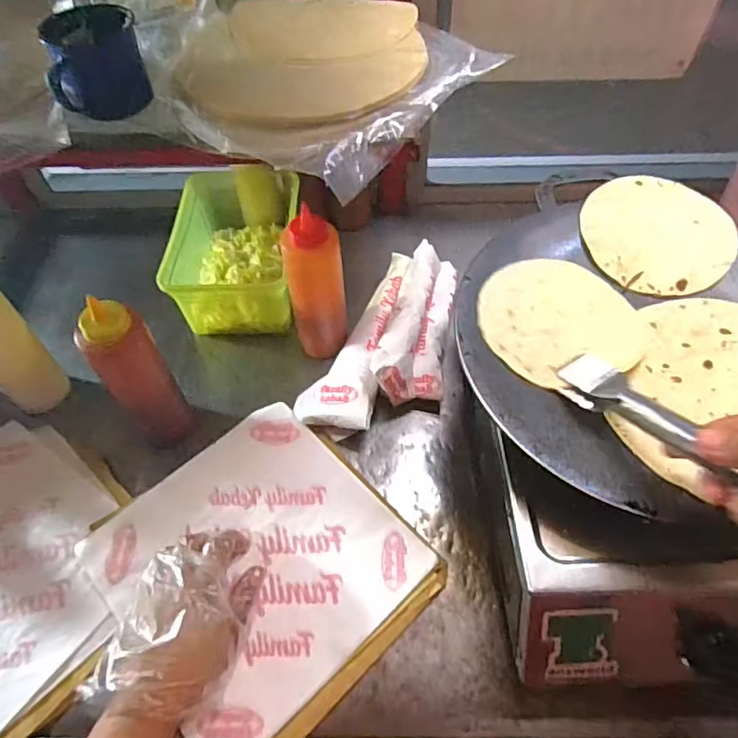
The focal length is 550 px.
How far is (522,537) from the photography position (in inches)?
17.10

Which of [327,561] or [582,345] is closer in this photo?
[582,345]

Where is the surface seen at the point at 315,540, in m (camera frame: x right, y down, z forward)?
(-0.053, 0.168, 0.551)

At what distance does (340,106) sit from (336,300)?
221mm

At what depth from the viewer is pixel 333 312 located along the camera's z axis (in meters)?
0.617

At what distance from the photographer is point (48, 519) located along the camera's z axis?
56.4 cm

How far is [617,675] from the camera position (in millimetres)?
436

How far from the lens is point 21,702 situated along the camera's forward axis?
1.552 ft

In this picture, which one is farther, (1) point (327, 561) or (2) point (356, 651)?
(1) point (327, 561)

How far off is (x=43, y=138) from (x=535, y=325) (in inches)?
17.87

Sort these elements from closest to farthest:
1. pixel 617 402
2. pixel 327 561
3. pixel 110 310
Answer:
pixel 617 402, pixel 110 310, pixel 327 561

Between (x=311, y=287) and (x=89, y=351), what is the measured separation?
8.57 inches

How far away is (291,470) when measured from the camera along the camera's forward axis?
1.942 feet

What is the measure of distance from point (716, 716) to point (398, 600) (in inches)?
10.07

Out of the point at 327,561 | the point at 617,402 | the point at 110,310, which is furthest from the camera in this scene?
the point at 327,561

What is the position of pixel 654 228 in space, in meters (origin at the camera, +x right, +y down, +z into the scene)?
(0.283, -0.141, 0.541)

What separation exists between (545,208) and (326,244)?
230 millimetres

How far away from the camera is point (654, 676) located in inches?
17.07

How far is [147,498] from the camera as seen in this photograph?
57.7cm

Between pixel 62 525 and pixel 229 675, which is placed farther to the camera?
pixel 62 525

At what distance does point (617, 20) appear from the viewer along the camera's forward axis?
1.981 feet

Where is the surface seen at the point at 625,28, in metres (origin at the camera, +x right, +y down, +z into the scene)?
(0.292, -0.389, 0.610)

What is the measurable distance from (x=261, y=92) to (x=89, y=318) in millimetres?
242
